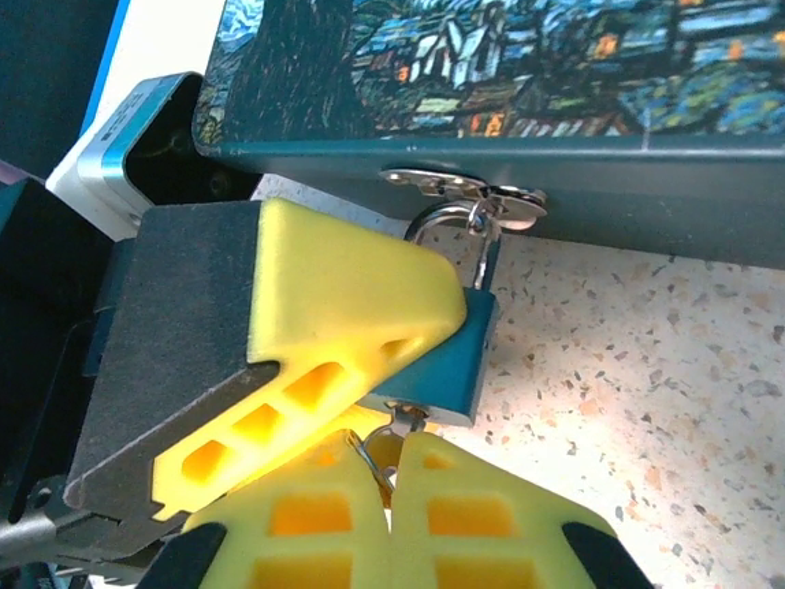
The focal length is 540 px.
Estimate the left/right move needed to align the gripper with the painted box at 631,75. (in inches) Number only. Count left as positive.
-1.1
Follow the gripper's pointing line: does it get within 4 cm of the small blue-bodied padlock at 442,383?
yep
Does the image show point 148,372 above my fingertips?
yep
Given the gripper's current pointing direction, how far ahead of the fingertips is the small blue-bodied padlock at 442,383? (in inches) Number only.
0.3
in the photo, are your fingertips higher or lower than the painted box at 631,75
lower
